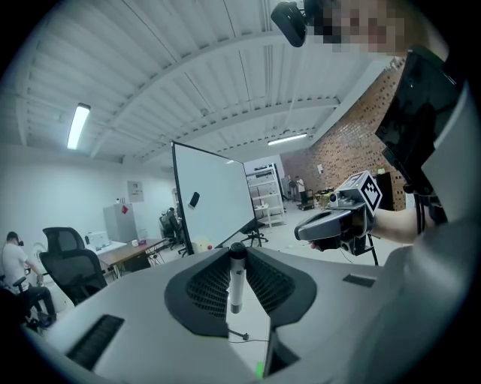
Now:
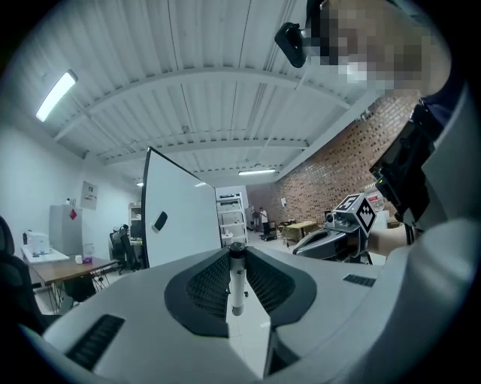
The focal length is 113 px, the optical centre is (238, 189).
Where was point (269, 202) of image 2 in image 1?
[305, 169]
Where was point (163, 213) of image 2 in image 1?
[195, 193]
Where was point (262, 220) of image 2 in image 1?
[299, 190]
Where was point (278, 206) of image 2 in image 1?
[315, 174]
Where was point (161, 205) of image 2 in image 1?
[194, 188]
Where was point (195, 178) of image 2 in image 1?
[222, 158]
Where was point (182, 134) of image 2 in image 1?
[203, 117]
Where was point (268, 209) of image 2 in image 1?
[305, 177]
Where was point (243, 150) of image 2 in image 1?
[267, 118]
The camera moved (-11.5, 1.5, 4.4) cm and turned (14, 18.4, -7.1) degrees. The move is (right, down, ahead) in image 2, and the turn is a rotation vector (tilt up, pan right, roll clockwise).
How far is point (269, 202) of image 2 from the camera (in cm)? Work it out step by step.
In image 1: (305, 169)
Lens distortion: too large to triangulate
Depth ≈ 475.9 cm
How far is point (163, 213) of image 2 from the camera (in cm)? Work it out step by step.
In image 1: (195, 193)
Lens distortion: too large to triangulate
Depth ≈ 59.9 cm
